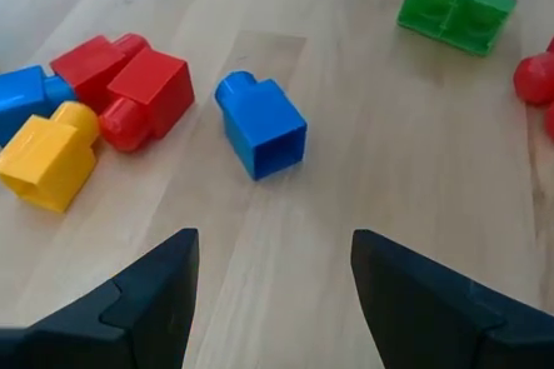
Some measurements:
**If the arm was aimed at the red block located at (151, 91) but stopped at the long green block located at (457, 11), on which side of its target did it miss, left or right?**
right

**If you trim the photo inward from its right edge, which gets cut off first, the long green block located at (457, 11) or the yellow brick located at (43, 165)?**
the long green block

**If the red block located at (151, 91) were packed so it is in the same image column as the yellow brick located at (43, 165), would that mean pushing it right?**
no

